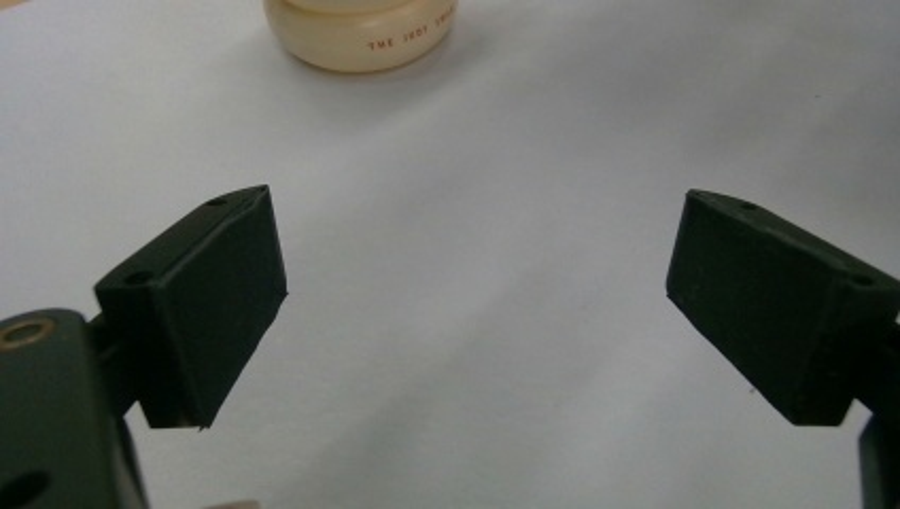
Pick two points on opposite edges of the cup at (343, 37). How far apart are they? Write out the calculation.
True span ≈ 8.5 cm
Edges: (277, 37), (444, 37)
Span in pixels = 444 - 277 = 167 px
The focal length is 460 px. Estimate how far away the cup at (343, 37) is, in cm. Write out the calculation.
Distance = focal length × true span / span in pixels = 460 × 8.5 / 167 = 23.4 cm
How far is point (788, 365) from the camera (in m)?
0.070
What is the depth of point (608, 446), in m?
0.144
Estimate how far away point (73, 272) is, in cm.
18.1
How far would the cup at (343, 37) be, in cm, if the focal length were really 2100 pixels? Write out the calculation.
Distance = focal length × true span / span in pixels = 2100 × 8.5 / 167 = 106.9 cm
